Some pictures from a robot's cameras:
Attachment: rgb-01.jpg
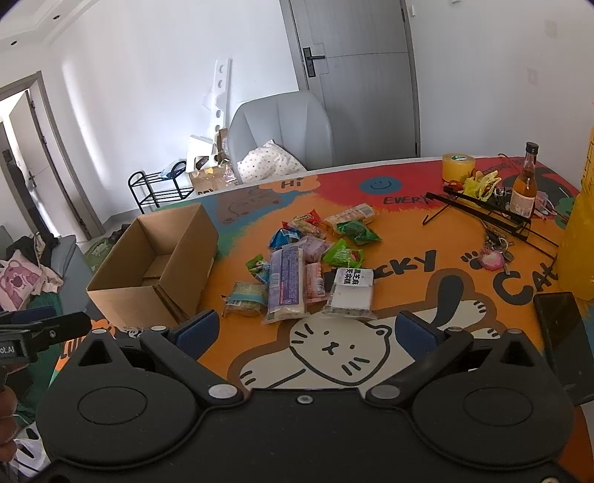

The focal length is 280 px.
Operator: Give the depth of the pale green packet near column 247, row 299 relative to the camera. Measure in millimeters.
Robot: 372
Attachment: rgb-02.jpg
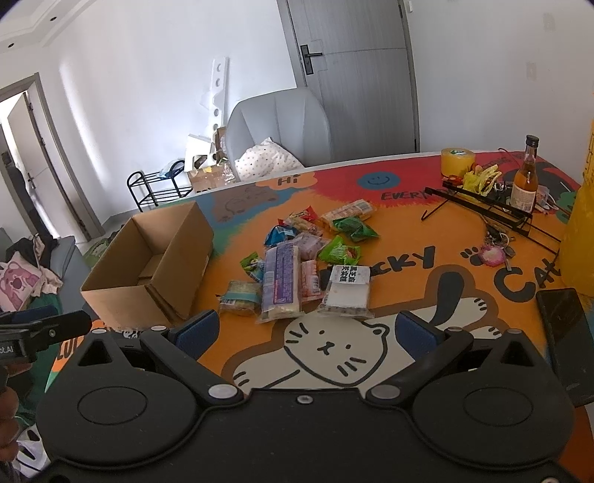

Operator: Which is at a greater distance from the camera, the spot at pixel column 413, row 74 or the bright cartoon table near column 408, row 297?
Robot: spot at pixel column 413, row 74
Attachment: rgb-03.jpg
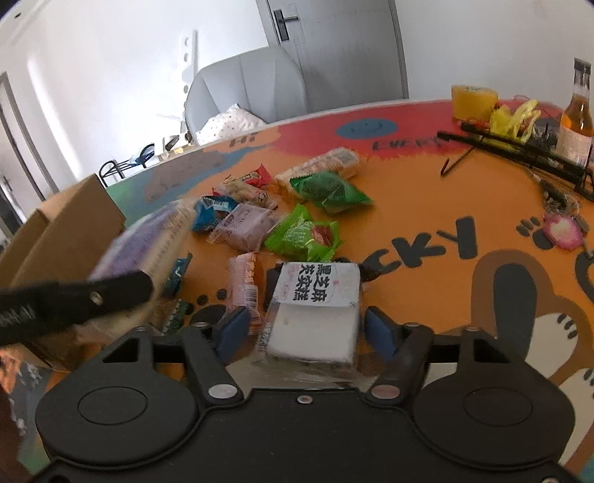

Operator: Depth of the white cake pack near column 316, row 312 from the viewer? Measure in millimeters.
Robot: 152
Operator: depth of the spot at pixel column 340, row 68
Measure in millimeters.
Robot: 1626
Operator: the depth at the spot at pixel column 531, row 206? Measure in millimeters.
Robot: 198
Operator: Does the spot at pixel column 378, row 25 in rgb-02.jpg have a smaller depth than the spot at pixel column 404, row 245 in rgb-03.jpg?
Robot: No
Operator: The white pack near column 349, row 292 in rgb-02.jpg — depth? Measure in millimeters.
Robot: 332
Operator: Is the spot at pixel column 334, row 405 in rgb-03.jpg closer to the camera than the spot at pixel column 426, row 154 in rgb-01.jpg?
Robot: Yes
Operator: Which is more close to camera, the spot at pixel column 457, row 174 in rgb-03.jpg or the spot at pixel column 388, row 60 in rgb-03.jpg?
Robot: spot at pixel column 457, row 174 in rgb-03.jpg
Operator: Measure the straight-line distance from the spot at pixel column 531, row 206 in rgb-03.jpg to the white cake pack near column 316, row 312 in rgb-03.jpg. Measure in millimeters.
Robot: 228
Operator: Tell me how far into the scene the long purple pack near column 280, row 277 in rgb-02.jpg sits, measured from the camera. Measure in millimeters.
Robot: 362
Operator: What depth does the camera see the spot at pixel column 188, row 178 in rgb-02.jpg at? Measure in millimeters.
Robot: 2127
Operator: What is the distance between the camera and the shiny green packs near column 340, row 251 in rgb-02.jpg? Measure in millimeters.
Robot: 395
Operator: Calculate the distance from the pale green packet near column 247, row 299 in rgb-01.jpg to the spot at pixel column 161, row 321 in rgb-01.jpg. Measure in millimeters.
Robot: 130
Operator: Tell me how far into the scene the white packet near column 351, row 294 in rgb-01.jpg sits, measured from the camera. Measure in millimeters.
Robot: 342
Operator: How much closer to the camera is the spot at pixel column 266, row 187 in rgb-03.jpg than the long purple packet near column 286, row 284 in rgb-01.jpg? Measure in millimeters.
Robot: 62
